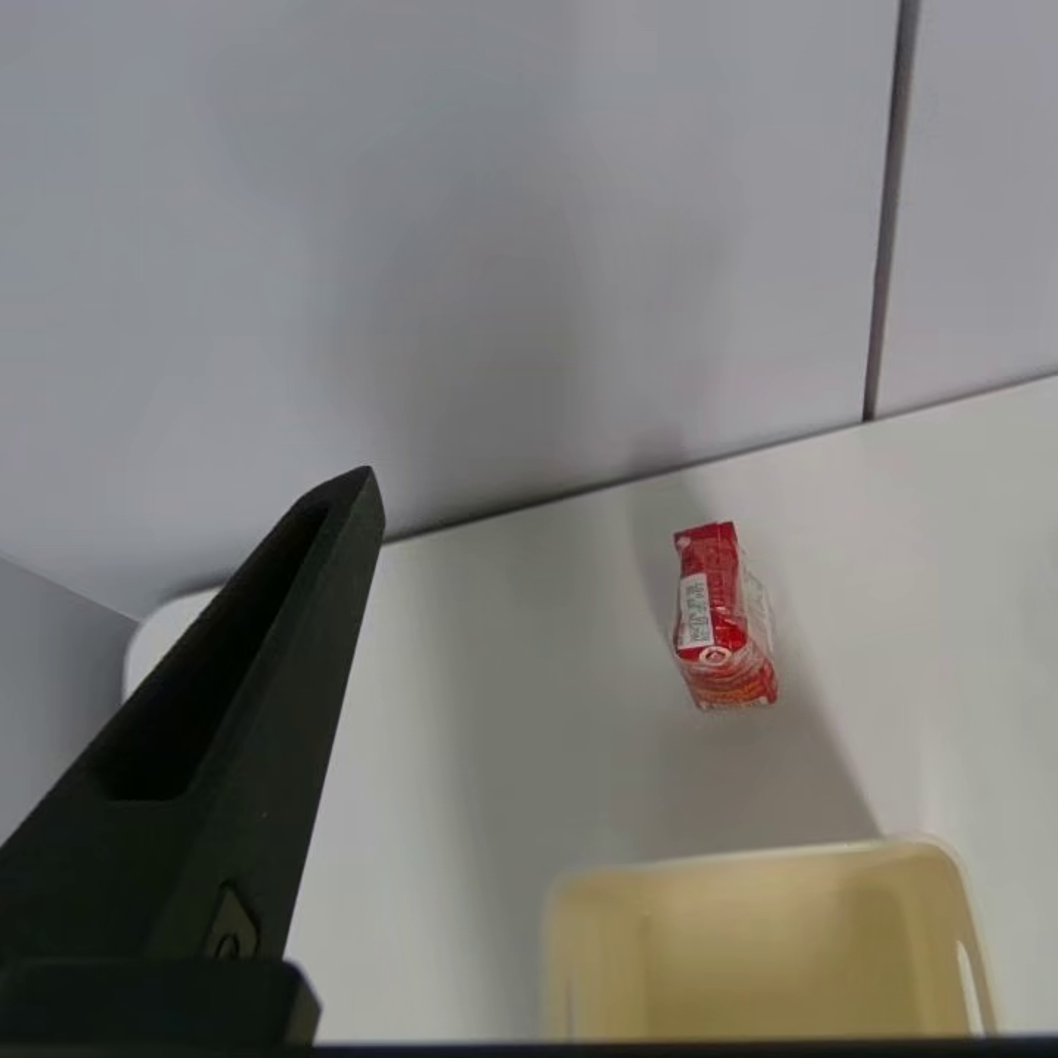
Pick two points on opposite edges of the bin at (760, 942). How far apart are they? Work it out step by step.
Physical span: about 12.3 cm
Edge pixels: (543, 943), (978, 937)
Span in the image = sqrt((978 - 543)^2 + (943 - 937)^2) = 435 px
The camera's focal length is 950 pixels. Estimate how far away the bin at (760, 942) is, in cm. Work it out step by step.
Depth = focal length * physical span / span in the image = 950 * 12.3 / 435 = 26.9 cm
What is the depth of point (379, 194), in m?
0.281
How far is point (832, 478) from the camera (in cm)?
45.0
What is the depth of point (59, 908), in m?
0.064
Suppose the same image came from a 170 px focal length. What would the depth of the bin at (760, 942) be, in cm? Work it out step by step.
Depth = focal length * physical span / span in the image = 170 * 12.3 / 435 = 4.8 cm
